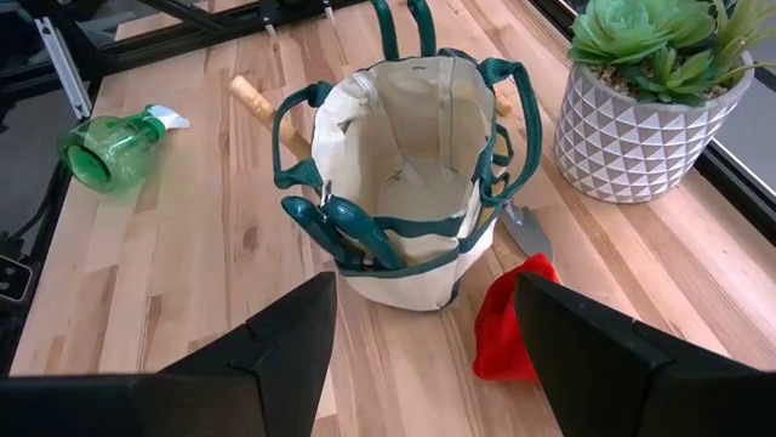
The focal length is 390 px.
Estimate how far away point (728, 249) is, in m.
0.348
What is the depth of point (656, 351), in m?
0.062
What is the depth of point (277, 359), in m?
0.064
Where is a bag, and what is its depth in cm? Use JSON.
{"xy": [414, 152], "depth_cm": 44.0}
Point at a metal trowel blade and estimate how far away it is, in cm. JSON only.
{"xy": [518, 219], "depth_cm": 39.4}
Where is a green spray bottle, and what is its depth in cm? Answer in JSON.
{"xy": [109, 149], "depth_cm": 45.5}
